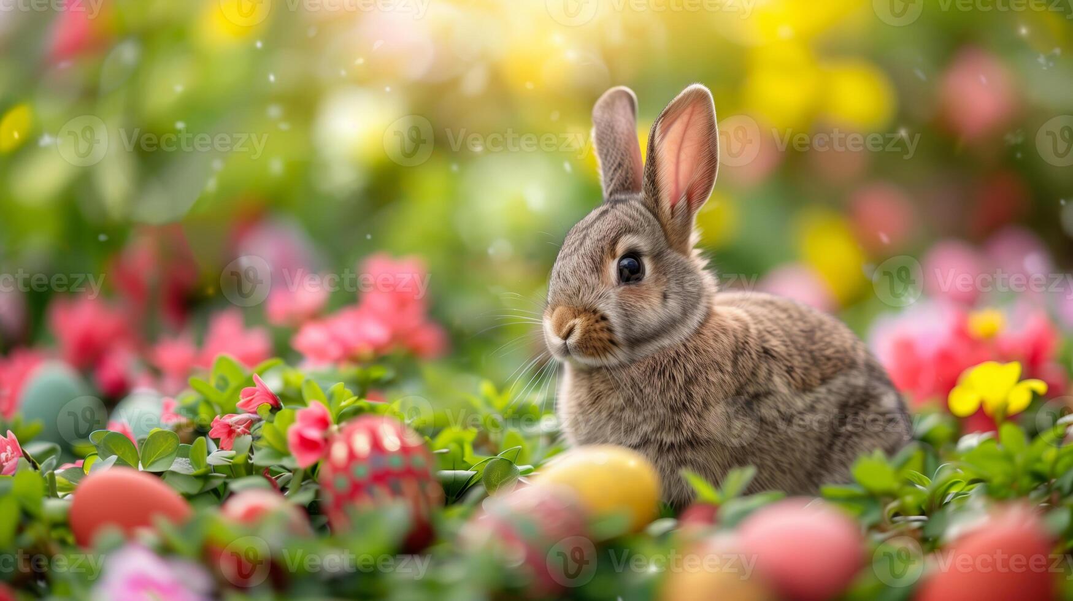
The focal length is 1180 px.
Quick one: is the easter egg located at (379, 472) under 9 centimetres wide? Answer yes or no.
yes
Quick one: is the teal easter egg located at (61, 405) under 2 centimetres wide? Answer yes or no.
no
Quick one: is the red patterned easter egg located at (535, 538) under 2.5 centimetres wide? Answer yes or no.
no
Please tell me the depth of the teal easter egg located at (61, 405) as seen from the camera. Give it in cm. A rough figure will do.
68 centimetres
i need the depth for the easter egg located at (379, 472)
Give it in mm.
477 millimetres
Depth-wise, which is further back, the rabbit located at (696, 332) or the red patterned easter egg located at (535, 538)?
the rabbit
